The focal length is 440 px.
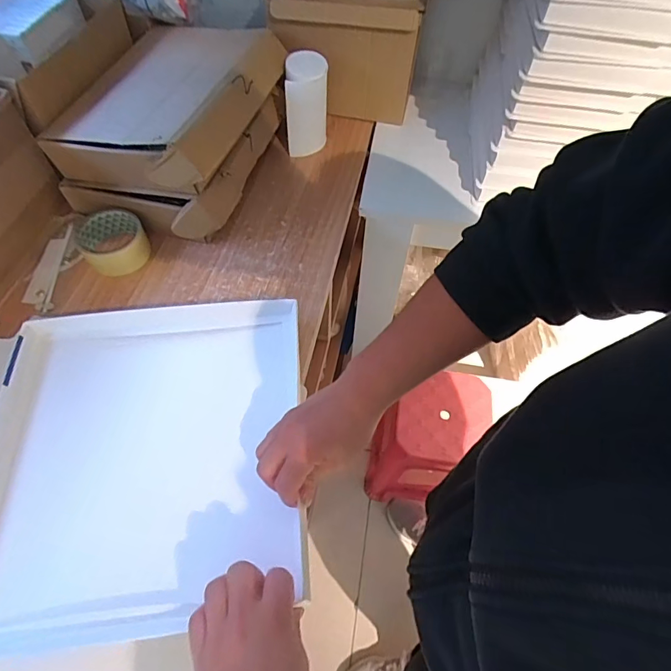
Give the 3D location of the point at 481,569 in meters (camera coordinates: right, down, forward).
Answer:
(0.078, 0.124, 0.237)

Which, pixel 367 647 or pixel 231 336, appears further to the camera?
pixel 367 647

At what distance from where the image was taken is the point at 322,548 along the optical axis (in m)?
1.184

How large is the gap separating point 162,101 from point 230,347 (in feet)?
1.167

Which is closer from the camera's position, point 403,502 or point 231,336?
point 231,336

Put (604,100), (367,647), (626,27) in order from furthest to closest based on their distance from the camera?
(367,647) > (604,100) > (626,27)

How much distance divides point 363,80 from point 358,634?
121.7 cm

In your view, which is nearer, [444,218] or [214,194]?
[214,194]

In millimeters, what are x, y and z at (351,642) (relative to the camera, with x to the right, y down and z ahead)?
(40, 734, 1091)

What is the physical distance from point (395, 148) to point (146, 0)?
1.433 ft

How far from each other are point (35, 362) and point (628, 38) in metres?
0.778

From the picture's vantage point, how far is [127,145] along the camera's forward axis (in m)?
0.521

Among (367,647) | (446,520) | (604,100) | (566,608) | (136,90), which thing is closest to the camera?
(566,608)

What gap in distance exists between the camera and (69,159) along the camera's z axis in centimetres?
56.7

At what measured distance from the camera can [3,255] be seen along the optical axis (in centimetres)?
55.5

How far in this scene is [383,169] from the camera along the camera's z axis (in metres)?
0.736

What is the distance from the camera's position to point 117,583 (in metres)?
0.442

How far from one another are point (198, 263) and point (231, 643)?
0.457 metres

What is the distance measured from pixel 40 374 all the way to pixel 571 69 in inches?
28.73

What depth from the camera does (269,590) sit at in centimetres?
33.0

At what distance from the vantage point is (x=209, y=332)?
0.545 meters

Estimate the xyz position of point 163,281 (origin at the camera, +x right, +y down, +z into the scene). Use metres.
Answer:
(-0.230, -0.073, 0.600)

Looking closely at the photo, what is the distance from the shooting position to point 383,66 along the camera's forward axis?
0.737 meters
